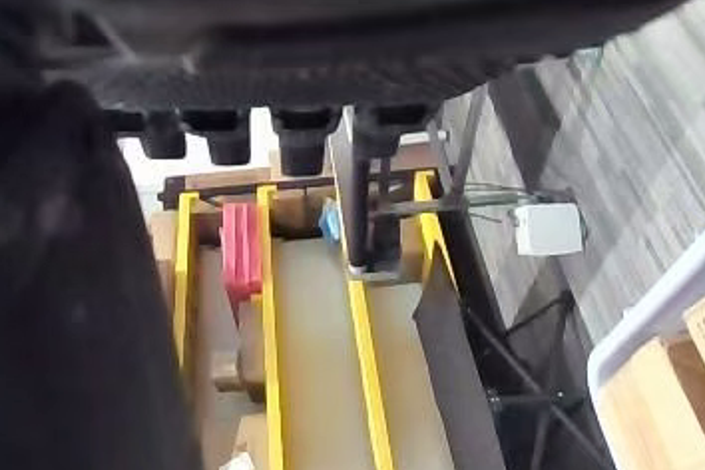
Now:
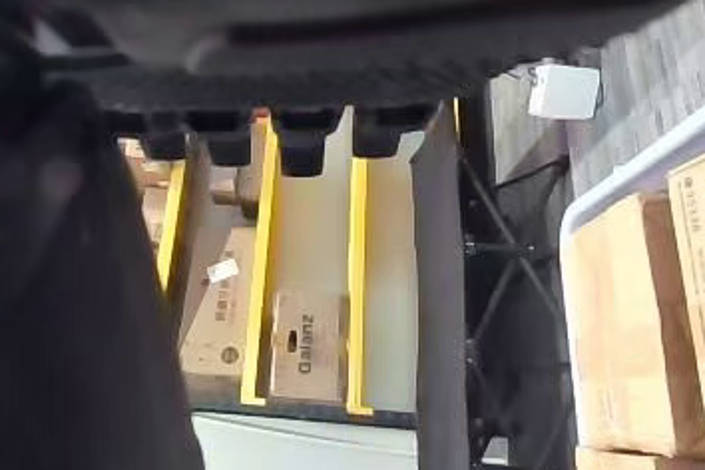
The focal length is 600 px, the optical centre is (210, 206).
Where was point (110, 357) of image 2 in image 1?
on the gripper
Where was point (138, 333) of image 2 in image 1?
on the gripper
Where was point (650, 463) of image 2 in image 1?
out of view
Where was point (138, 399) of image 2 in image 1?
on the gripper
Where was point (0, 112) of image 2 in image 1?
on the gripper
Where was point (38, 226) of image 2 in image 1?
on the gripper
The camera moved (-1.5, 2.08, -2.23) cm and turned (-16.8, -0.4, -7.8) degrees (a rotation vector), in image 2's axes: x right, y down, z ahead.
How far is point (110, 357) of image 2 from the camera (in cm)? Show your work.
In image 1: it moves with the camera, so can't triangulate
Depth ≈ 6.0 cm
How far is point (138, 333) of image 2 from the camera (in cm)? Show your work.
In image 1: it moves with the camera, so can't triangulate
Depth ≈ 6.4 cm
